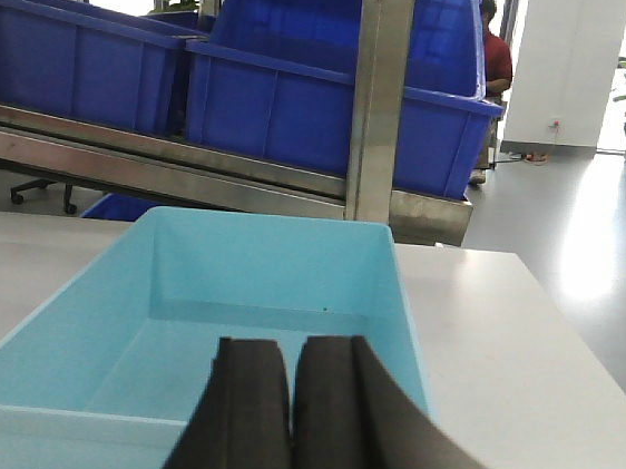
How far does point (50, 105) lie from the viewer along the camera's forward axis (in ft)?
2.647

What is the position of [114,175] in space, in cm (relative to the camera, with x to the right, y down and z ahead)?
(-29.2, -8.7, 80.2)

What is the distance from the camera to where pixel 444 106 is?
0.766 metres

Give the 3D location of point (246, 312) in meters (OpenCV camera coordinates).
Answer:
(-0.068, 0.080, 0.564)

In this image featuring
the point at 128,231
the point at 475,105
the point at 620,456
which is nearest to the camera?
the point at 620,456

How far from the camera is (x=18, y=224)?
75.6cm

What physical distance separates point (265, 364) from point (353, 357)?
1.6 centimetres

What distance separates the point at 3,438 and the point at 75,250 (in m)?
0.437

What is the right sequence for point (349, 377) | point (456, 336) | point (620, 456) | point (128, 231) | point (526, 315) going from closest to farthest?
1. point (349, 377)
2. point (620, 456)
3. point (128, 231)
4. point (456, 336)
5. point (526, 315)

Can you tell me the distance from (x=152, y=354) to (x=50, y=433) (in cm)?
20.4

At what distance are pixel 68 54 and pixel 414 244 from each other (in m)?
0.572

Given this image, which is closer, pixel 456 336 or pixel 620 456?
pixel 620 456

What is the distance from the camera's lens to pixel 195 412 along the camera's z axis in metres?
0.089

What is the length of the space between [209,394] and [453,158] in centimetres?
74.4

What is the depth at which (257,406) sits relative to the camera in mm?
88

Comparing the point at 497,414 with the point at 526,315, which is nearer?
the point at 497,414

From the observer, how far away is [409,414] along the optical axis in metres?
0.085

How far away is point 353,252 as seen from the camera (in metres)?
0.548

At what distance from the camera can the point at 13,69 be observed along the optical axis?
2.599 ft

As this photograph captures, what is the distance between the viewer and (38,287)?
593mm

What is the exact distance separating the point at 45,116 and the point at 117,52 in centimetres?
14.1

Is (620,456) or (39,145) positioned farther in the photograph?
(39,145)

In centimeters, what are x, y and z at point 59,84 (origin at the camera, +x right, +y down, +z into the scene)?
(-37.0, -22.0, 79.8)
